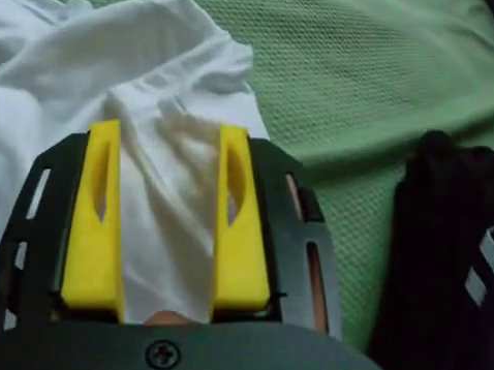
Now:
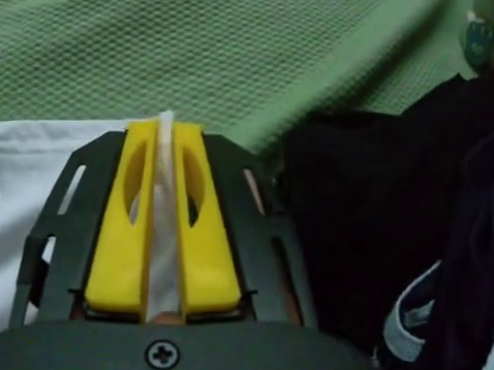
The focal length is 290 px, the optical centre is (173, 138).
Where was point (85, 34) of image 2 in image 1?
[286, 16]
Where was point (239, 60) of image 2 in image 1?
[376, 86]
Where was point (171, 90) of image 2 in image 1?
[336, 82]
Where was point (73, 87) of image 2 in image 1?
[274, 46]
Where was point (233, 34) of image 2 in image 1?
[375, 68]
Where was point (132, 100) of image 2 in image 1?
[313, 76]
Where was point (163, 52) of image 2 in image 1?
[334, 56]
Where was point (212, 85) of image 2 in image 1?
[360, 93]
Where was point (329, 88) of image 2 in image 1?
[429, 127]
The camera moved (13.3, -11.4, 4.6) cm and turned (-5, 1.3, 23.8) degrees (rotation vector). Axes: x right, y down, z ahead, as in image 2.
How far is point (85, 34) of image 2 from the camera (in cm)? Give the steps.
Same point in image 1: (286, 16)
Lens distortion: too large to triangulate
Depth by eye ~ 25.1 cm
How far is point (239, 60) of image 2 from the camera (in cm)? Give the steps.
Same point in image 1: (376, 86)
Lens distortion: too large to triangulate
Depth by eye ~ 25.4 cm
